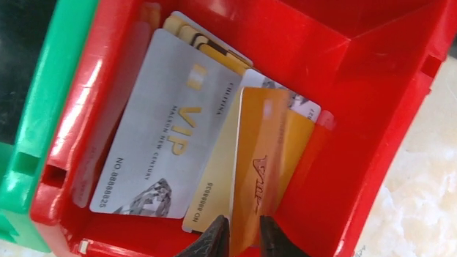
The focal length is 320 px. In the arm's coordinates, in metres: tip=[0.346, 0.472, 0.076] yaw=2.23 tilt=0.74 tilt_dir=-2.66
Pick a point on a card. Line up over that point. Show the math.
Card: at (185, 88)
Where the gripper would land: (238, 208)
Error right in the image ≈ -0.026 m
Error up in the image ≈ 0.061 m
Image right, in the arm's axes = (cos(yaw), sin(yaw)) = (cos(2.23), sin(2.23)) = (-0.612, 0.790)
Image up, in the arm's axes = (-sin(yaw), cos(yaw)) = (-0.790, -0.612)
Move = error right * image right + error up * image up = -0.026 * (-0.612, 0.790) + 0.061 * (-0.790, -0.612) = (-0.032, -0.058) m
Goal = tip + move = (0.346, 0.472) + (-0.032, -0.058) = (0.314, 0.414) m
Length of the move = sqrt((-0.032)^2 + (-0.058)^2) = 0.066 m
Lined up to begin with (within 0.02 m)? 0.066 >= 0.02, so no
